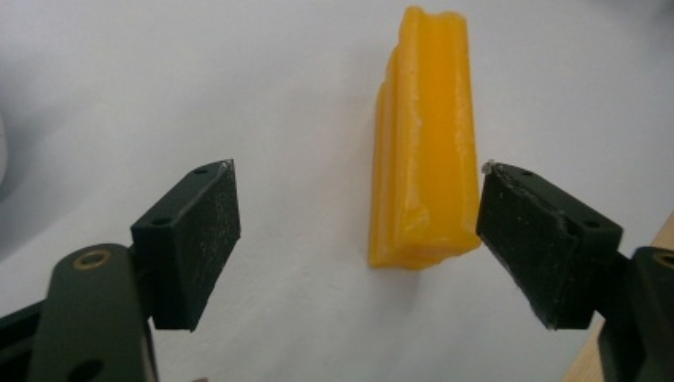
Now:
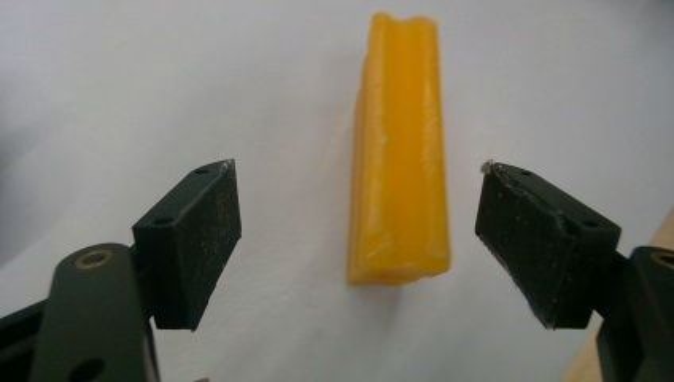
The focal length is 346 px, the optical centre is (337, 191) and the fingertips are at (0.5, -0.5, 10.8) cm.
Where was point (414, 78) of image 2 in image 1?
[446, 68]
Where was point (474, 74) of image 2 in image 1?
[490, 73]
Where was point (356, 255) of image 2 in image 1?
[389, 232]
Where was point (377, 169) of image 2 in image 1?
[413, 150]
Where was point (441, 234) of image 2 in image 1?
[473, 212]
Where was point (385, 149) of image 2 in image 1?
[420, 132]
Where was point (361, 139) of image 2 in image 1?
[391, 125]
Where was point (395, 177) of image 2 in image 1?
[430, 157]
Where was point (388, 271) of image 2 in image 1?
[421, 247]
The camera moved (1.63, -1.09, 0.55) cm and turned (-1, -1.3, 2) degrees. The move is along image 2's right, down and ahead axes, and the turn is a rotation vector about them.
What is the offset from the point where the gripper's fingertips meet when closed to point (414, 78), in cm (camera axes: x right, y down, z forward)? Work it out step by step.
Match in image 1: (446, 68)
Lens distortion: small
Corrected for the turn = (446, 68) rotated by (1, 1.3, -2) degrees = (451, 56)
Disparity in x = 451 - 414 = 37 px
Pixels from centre = 451 - 337 = 114 px
Depth = (focal length * move right - pixels from centre * move ahead) / disparity = (346 * 1.63 - 114 * 0.55) / 37 = (563.98 - 62.7) / 37 = 501.28 / 37 = 13.5 cm
Right of the camera = (x - centre x) * depth / focal length = (414 - 337) * 13.5 / 346 = 3.0 cm
Down from the camera = (y - centre y) * depth / focal length = (78 - 191) * 13.5 / 346 = -4.4 cm
Offset = (right, down, depth) - fingertips = (3.0, -4.4, 13.5) - (0.5, -0.5, 10.8) = (2.5, -3.9, 2.7) cm
Is that point where the fingertips would close? no
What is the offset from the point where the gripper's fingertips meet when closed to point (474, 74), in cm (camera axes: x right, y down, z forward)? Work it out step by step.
Match in image 1: (490, 73)
Lens distortion: small
Corrected for the turn = (490, 73) rotated by (1, 1.3, -2) degrees = (496, 59)
Disparity in x = 496 - 474 = 22 px
Pixels from centre = 496 - 337 = 159 px
Depth = (focal length * move right - pixels from centre * move ahead) / disparity = (346 * 1.63 - 159 * 0.55) / 22 = (563.98 - 87.45) / 22 = 476.53 / 22 = 21.7 cm
Right of the camera = (x - centre x) * depth / focal length = (474 - 337) * 21.7 / 346 = 8.6 cm
Down from the camera = (y - centre y) * depth / focal length = (74 - 191) * 21.7 / 346 = -7.3 cm
Offset = (right, down, depth) - fingertips = (8.6, -7.3, 21.7) - (0.5, -0.5, 10.8) = (8.1, -6.8, 10.9) cm
Is that point where the fingertips would close? no
